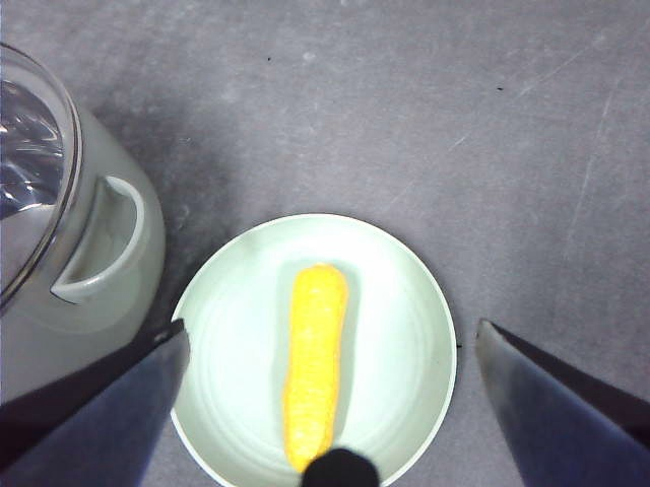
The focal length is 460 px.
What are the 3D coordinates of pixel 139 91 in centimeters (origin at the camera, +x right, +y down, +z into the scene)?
(-19.1, -14.9, 45.5)

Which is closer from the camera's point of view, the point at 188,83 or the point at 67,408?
the point at 67,408

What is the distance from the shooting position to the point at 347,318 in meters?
0.34

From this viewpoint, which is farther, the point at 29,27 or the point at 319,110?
the point at 29,27

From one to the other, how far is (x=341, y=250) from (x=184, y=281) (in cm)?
12.9

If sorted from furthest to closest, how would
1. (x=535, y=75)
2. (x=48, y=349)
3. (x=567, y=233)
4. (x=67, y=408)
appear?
(x=535, y=75) > (x=567, y=233) > (x=48, y=349) > (x=67, y=408)

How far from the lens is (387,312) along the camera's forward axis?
13.41 inches

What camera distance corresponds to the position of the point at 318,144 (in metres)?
0.41

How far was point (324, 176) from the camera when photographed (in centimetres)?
40.0

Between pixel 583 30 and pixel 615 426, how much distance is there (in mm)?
481

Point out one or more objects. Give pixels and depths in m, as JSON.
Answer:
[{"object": "plate", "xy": [406, 305], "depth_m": 0.339}, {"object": "corn", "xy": [316, 355], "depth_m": 0.298}, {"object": "steamer", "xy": [103, 285], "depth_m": 0.244}]

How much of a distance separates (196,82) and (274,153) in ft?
0.40

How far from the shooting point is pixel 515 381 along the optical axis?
0.11 metres

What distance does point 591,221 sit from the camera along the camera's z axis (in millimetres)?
363

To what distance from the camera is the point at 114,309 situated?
29.0 cm

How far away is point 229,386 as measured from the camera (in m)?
0.33

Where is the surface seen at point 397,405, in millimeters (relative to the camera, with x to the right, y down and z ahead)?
(44, 112, 315)

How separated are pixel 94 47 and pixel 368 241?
0.37 meters
